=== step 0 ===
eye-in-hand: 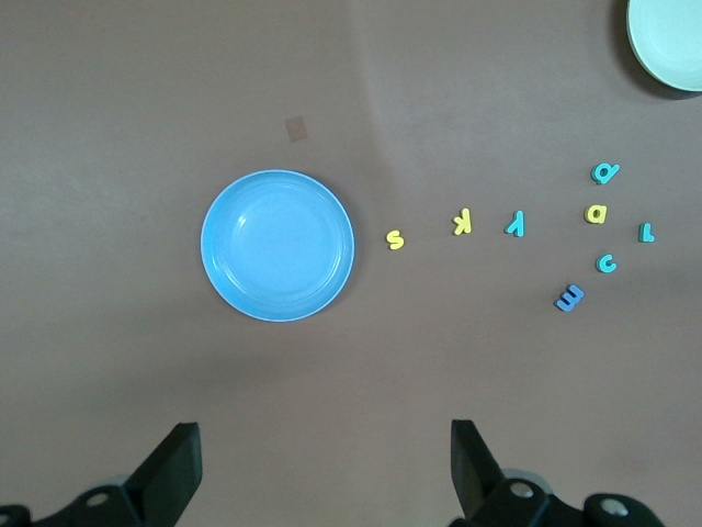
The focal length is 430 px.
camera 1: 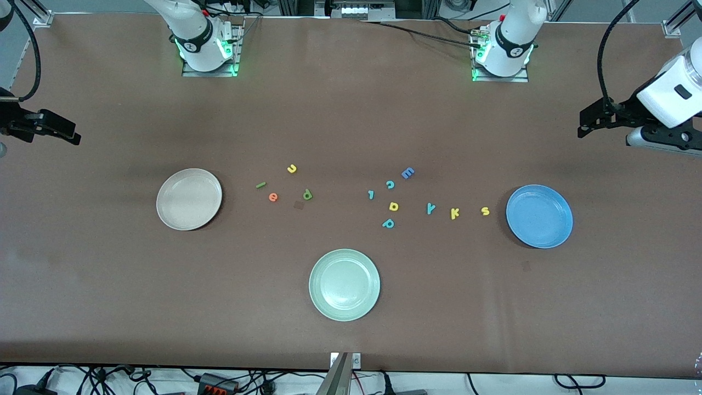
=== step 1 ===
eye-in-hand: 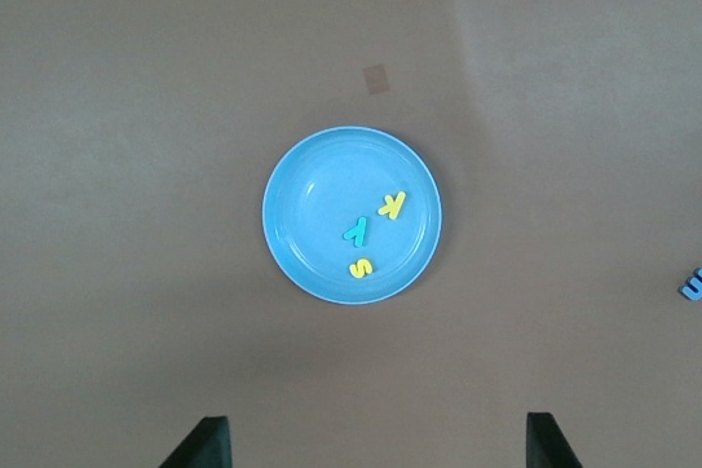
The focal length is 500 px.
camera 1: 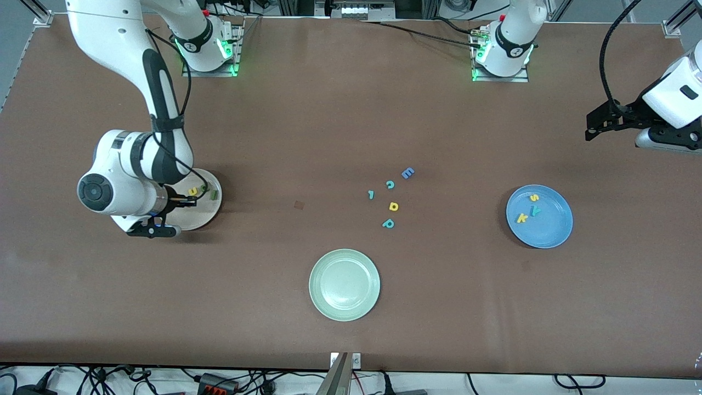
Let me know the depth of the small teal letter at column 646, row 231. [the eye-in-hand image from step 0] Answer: 58.2 cm
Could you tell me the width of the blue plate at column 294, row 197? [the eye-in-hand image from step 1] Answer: 19.9 cm
